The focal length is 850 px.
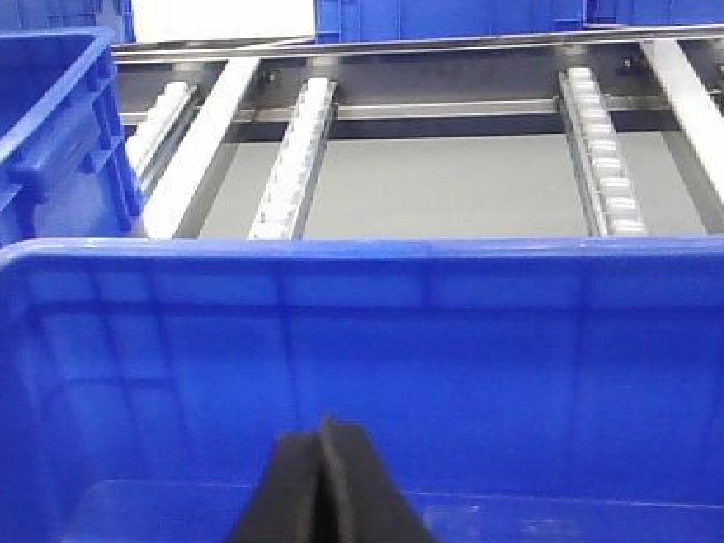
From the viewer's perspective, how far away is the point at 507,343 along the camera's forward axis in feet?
1.301

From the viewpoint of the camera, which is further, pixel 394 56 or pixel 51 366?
pixel 394 56

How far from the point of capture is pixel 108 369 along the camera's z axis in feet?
1.411

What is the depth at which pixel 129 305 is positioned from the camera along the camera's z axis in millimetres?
406

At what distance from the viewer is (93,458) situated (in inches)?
18.31

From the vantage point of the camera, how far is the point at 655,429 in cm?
41.8

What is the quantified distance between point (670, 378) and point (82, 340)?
0.924ft

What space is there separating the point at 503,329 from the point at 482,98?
2.054 ft

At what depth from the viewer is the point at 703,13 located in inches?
58.08

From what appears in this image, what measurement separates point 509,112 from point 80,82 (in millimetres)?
519

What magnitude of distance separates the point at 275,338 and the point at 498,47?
63.5 cm

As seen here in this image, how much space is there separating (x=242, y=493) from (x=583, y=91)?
0.613m

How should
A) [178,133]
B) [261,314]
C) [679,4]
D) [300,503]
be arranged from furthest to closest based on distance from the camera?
[679,4]
[178,133]
[261,314]
[300,503]

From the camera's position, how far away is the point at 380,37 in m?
1.248

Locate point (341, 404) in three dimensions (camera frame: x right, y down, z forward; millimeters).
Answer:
(-10, 67, 428)

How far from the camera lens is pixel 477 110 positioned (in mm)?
966

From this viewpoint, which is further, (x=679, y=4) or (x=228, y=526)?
(x=679, y=4)

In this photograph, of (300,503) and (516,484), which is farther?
(516,484)

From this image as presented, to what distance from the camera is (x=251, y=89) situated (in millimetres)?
941

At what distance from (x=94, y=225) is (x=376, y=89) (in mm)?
442

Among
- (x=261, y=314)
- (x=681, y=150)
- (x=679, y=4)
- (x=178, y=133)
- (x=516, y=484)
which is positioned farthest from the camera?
(x=679, y=4)

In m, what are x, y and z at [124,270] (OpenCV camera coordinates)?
(-0.111, 0.000, 0.394)

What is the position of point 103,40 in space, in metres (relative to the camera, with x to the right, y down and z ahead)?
(-0.195, -0.174, 0.634)
